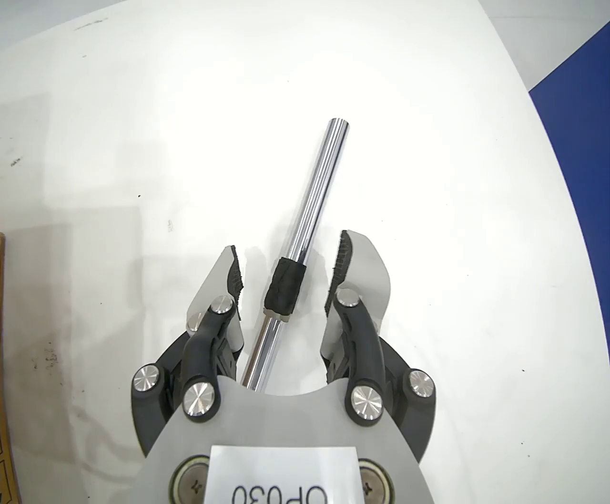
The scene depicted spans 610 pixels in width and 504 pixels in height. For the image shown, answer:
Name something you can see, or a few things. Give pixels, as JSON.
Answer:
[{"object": "chrome rod", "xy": [317, 191]}]

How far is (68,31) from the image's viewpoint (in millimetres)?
966

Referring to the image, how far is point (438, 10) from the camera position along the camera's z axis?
3.044ft
